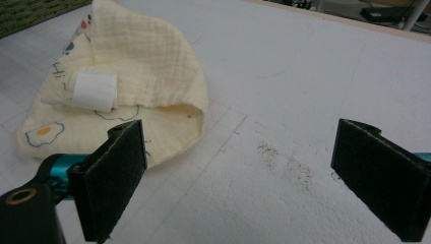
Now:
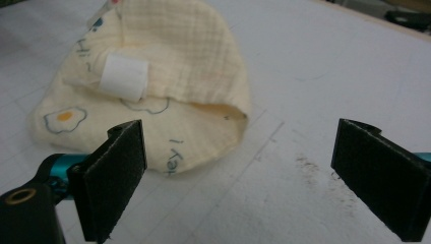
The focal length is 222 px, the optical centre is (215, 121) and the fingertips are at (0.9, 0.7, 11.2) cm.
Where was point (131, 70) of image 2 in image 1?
[101, 83]
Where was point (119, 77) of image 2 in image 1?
[90, 91]
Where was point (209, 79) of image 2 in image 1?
[171, 85]
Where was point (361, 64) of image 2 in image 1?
[318, 59]
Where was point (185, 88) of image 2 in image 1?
[152, 95]
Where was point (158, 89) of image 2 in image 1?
[127, 99]
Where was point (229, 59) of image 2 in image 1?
[187, 65]
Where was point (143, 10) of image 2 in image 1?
[109, 31]
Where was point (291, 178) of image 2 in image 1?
[253, 163]
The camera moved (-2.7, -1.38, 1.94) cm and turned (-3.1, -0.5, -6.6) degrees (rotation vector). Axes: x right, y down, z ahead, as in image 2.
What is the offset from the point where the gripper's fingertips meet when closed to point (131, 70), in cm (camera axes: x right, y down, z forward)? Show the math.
Match in image 1: (101, 83)
Lens distortion: small
Corrected for the turn = (101, 83) rotated by (3.1, 0.5, 6.6) degrees = (108, 58)
Disparity in x = 108 − 131 = -23 px
Pixels from centre = 108 − 215 = -107 px
Depth = (focal length × move right − pixels from centre × move ahead) / disparity = (222 × (-2.7) − (-107) × 1.94) / (-23) = (-599.4 − (-207.58)) / (-23) = -391.82 / (-23) = 17.0 cm
Right of the camera = (x − centre x) × depth / focal length = (131 − 215) × 17.0 / 222 = -6.4 cm
Down from the camera = (y − centre y) × depth / focal length = (70 − 121) × 17.0 / 222 = -3.9 cm
From the fingertips = (right, down, depth) − fingertips = (-6.4, -3.9, 17.0) − (0.9, 0.7, 11.2) = (-7.3, -4.6, 5.8) cm
Between the fingers? no
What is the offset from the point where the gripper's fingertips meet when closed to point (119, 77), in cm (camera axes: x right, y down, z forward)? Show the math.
Match in image 1: (90, 91)
Lens distortion: small
Corrected for the turn = (90, 91) rotated by (3.1, 0.5, 6.6) degrees = (96, 65)
Disparity in x = 96 − 119 = -23 px
Pixels from centre = 96 − 215 = -119 px
Depth = (focal length × move right − pixels from centre × move ahead) / disparity = (222 × (-2.7) − (-119) × 1.94) / (-23) = (-599.4 − (-230.86)) / (-23) = -368.54 / (-23) = 16.0 cm
Right of the camera = (x − centre x) × depth / focal length = (119 − 215) × 16.0 / 222 = -6.9 cm
Down from the camera = (y − centre y) × depth / focal length = (77 − 121) × 16.0 / 222 = -3.2 cm
From the fingertips = (right, down, depth) − fingertips = (-6.9, -3.2, 16.0) − (0.9, 0.7, 11.2) = (-7.8, -3.9, 4.8) cm
Between the fingers? no
